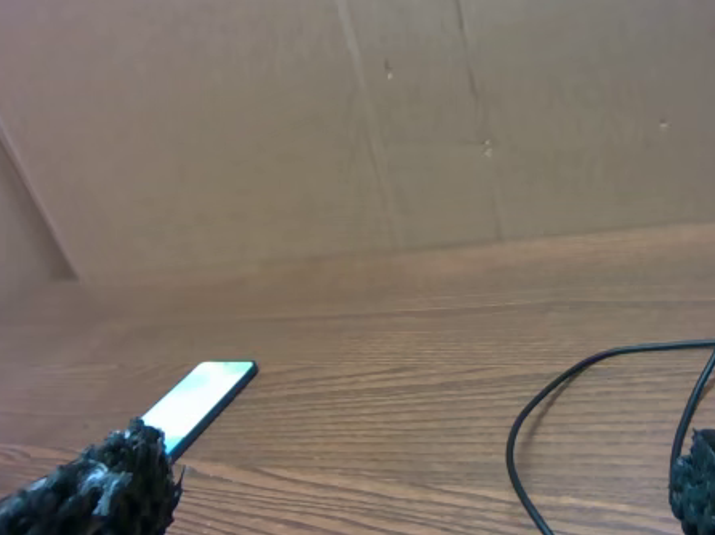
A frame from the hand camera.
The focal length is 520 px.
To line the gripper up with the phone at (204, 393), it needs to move 21.7 cm to the left.
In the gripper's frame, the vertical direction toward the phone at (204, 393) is down.
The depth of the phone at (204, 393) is 48.0 cm.
